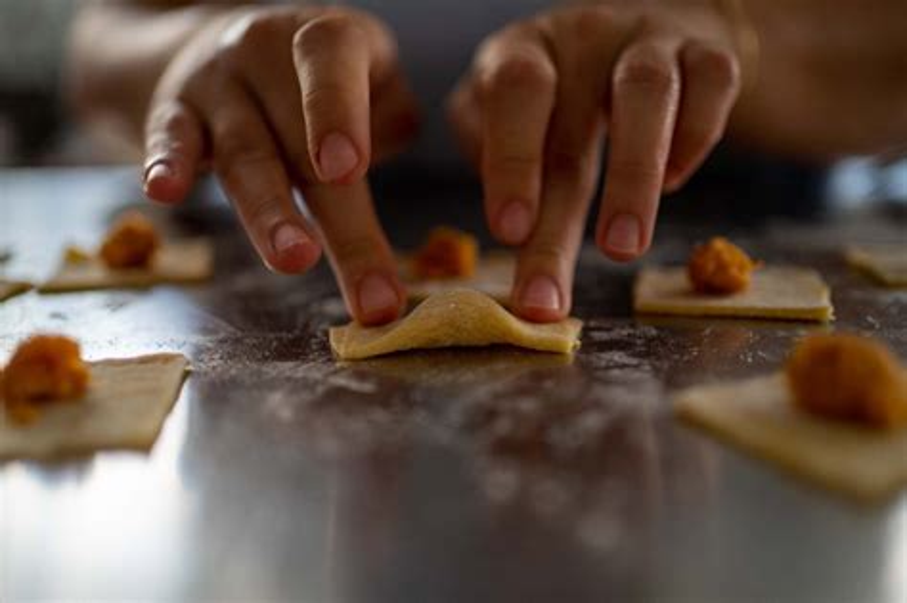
### width of the ball of filling at <720, 267>?
A) 44 millimeters
B) 23 millimeters
C) 12 millimeters
B)

### Measure longest side of the pale yellow dough at <454, 330>.
A) 107 millimeters
B) 76 millimeters
B)

### Looking at this photo, what's the depth of the pale yellow dough at <454, 330>?
A) 165 millimeters
B) 460 millimeters
C) 276 millimeters
D) 99 millimeters
B)

